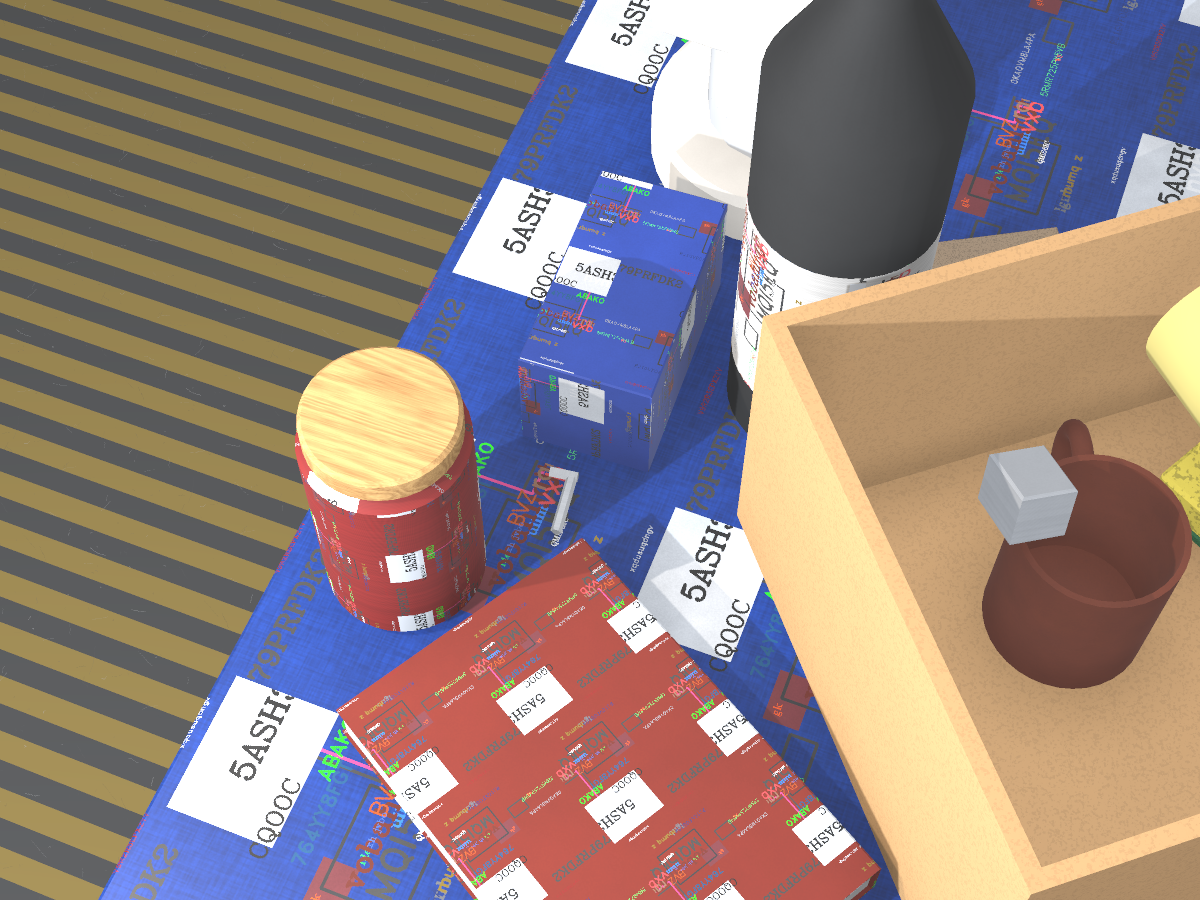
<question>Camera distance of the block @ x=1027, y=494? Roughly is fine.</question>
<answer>Looks like 80cm.</answer>
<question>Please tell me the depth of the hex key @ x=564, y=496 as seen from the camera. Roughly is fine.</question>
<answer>Depth: 94cm.</answer>
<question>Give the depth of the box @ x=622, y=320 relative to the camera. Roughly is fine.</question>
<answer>Maybe 91cm.</answer>
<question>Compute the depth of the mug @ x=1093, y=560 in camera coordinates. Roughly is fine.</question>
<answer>92cm.</answer>
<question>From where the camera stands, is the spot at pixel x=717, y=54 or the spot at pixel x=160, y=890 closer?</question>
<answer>I'd say the spot at pixel x=160, y=890.</answer>
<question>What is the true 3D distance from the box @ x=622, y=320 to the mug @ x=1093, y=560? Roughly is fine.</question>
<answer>26cm</answer>
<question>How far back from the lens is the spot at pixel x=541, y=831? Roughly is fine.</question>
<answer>Estimated at 83cm.</answer>
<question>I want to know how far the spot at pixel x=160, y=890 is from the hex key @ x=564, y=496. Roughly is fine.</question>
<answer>roughly 27cm</answer>
